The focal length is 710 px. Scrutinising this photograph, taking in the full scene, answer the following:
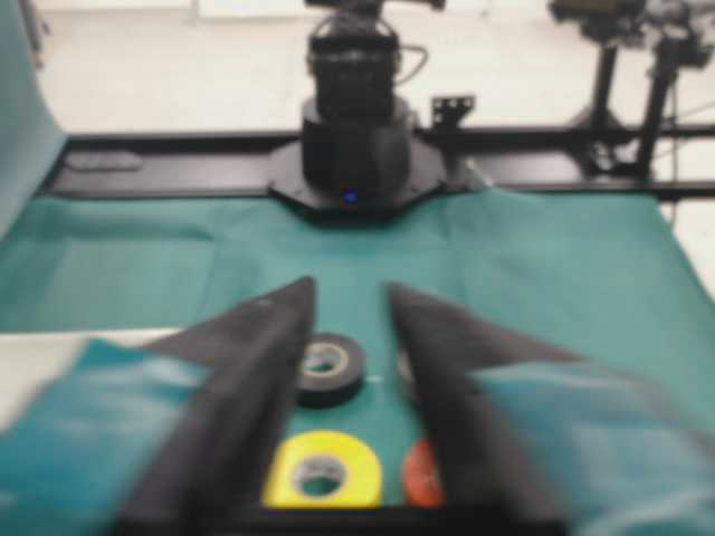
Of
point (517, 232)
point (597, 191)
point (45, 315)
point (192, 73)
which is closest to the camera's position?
point (45, 315)

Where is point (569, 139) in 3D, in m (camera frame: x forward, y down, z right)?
(0.942, -0.165, 0.295)

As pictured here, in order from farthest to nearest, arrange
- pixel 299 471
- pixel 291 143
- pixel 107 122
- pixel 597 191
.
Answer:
1. pixel 107 122
2. pixel 291 143
3. pixel 597 191
4. pixel 299 471

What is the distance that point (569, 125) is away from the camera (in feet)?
3.127

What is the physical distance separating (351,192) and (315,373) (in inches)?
12.09

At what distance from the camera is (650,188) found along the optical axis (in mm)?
809

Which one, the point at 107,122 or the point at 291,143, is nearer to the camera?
the point at 291,143

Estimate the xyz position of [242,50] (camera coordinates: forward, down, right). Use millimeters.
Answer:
(3574, -1070, -521)

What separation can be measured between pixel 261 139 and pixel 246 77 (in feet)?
7.878

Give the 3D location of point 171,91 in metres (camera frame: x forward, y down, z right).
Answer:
(3.103, -0.753, -0.764)

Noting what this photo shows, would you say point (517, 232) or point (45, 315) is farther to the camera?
point (517, 232)

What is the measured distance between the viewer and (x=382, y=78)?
75.9 cm

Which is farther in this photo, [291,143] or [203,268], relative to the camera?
[291,143]

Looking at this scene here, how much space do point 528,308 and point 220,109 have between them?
2455mm

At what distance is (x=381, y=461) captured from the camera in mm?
477

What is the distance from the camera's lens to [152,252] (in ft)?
2.365

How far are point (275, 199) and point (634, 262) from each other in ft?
1.262

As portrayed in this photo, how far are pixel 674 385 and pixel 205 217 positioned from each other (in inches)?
19.26

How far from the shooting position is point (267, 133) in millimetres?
958

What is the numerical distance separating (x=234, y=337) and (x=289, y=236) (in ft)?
2.067

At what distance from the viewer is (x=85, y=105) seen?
9.765 feet

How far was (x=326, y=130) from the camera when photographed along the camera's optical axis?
764 mm

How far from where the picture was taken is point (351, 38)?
74.2 centimetres
